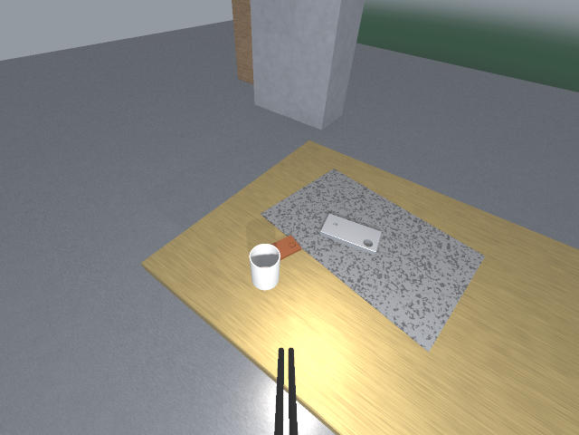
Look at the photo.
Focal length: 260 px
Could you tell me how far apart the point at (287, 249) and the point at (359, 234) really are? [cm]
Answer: 18
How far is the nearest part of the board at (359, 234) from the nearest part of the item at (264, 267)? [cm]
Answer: 14
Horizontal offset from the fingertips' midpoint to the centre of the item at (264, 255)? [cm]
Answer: 24
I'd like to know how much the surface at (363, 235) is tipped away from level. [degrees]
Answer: 2
